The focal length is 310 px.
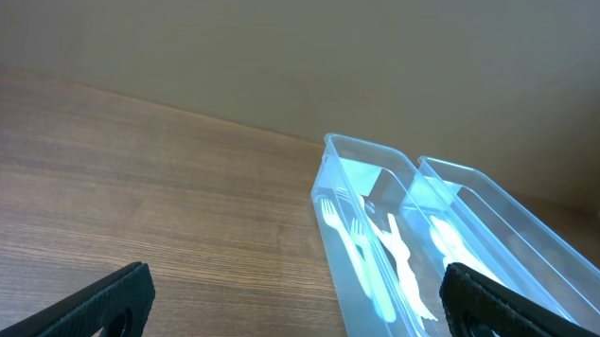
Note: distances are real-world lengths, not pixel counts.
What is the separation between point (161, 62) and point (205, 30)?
0.324ft

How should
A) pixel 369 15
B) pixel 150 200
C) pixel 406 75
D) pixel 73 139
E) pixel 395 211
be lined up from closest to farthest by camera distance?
pixel 150 200
pixel 73 139
pixel 395 211
pixel 369 15
pixel 406 75

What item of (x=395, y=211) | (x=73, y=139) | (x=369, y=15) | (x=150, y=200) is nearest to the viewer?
(x=150, y=200)

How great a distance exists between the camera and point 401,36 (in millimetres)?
558

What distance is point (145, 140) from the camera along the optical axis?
45.7cm

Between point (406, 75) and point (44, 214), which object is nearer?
point (44, 214)

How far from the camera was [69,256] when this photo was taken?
0.27 metres

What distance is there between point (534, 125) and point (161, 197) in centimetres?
78.0

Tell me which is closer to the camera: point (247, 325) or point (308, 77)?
point (247, 325)

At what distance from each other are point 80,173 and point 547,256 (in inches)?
23.18

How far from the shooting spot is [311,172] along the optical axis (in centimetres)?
53.5

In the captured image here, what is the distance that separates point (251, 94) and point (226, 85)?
0.157ft

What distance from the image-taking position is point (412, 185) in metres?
0.47

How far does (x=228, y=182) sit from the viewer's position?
434 millimetres

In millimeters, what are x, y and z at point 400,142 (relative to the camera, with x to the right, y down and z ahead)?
(223, -57, 678)

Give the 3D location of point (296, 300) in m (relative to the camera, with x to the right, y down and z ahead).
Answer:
(-0.003, 0.130, 0.302)

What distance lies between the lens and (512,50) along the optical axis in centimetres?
59.2

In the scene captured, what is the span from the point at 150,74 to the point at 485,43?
0.63m

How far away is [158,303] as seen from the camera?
255 mm

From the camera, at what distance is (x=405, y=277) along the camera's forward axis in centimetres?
37.4

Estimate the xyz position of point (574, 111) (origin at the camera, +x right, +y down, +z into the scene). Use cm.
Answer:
(61.6, -12.8, 68.1)

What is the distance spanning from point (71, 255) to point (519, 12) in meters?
0.76

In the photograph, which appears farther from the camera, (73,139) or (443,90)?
(443,90)
